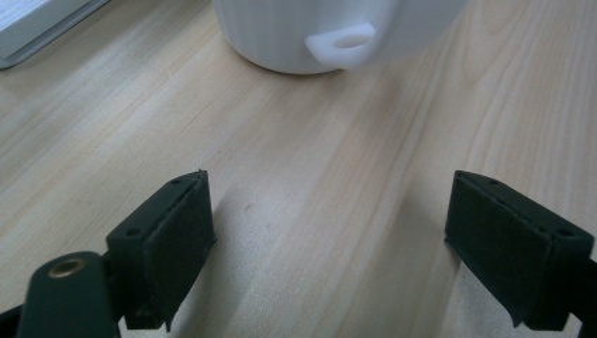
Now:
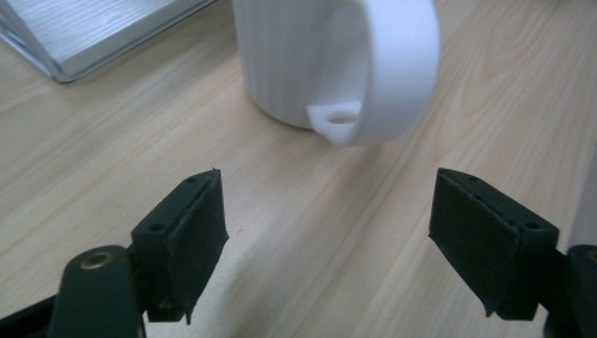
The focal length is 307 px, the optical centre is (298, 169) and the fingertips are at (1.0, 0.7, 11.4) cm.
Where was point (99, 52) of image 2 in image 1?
[36, 26]
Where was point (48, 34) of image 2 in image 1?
out of view
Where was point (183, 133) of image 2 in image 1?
[158, 104]
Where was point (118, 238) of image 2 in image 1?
[93, 242]
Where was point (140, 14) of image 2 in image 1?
out of view
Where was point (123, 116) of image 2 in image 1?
[80, 96]
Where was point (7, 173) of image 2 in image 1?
out of view
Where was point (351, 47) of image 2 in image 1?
out of view
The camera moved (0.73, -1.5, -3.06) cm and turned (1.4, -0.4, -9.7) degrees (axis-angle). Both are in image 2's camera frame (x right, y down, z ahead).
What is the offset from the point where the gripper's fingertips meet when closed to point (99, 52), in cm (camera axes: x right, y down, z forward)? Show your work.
Match in image 1: (36, 26)
Lens distortion: small
Without the rotation = (36, 26) rotated by (-1.4, 0.4, 9.7) degrees = (70, -5)
Shift in y = -5 − 52 = -57 px
Pixels from centre = -5 − 169 = -174 px
Depth = (focal length × move down − pixels from centre × move ahead) / shift = (307 × (-1.5) − (-174) × (-3.06)) / (-57) = (-460.5 − 532.44) / (-57) = -992.94 / (-57) = 17.4 cm
Right of the camera ≈ -11.5 cm
Down from the camera ≈ -6.7 cm
From the fingertips = (right, down, depth) − fingertips = (-11.5, -6.7, 17.4) − (1.0, 0.7, 11.4) = (-12.5, -7.4, 6.0) cm
Between the fingers? no
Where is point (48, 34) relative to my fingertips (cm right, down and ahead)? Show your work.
Match in image 1: out of view, so can't triangulate
Depth by eye ≈ 16.8 cm
Right of the camera ≈ -13.9 cm
Down from the camera ≈ -7.5 cm
From the fingertips = (right, down, depth) − fingertips = (-13.9, -7.5, 16.8) − (1.0, 0.7, 11.4) = (-14.9, -8.2, 5.4) cm
Between the fingers? no
